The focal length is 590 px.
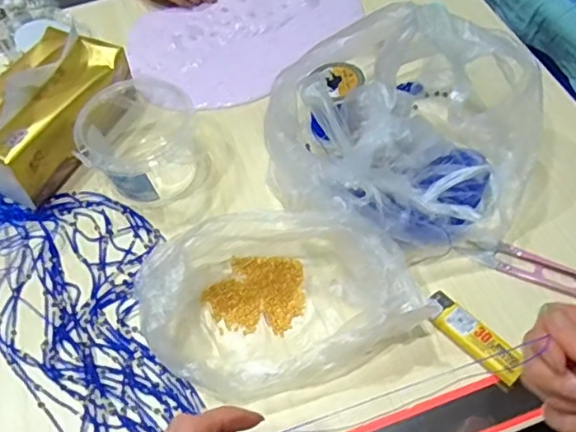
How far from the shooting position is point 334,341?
396 mm

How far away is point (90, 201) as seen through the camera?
52.1 cm

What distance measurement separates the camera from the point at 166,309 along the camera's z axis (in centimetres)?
39.6

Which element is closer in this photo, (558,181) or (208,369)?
(208,369)

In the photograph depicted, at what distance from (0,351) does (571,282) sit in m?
0.43

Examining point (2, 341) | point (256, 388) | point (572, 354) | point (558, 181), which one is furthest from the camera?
point (558, 181)

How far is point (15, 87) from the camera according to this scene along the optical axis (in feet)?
1.62

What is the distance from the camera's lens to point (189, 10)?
655 mm

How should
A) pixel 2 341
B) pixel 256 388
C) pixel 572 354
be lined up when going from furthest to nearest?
1. pixel 2 341
2. pixel 256 388
3. pixel 572 354

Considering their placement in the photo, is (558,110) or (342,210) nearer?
(342,210)

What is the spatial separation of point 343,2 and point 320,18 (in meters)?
0.04

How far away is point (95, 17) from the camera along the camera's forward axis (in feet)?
2.18

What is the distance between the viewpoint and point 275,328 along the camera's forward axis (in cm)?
44.2

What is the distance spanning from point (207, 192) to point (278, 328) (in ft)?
0.48

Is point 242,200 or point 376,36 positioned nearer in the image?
point 376,36

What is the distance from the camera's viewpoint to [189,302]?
0.45m

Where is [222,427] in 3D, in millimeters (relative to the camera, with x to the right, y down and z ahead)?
(-34, 109, 304)

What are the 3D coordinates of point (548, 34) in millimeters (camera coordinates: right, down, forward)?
(312, -218, 704)

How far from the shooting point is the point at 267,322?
17.53 inches

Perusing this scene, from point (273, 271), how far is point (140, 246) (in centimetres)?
11.5

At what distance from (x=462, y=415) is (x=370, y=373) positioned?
124mm

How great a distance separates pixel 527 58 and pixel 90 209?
14.82 inches

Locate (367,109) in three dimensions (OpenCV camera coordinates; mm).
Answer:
(64, -85, 468)
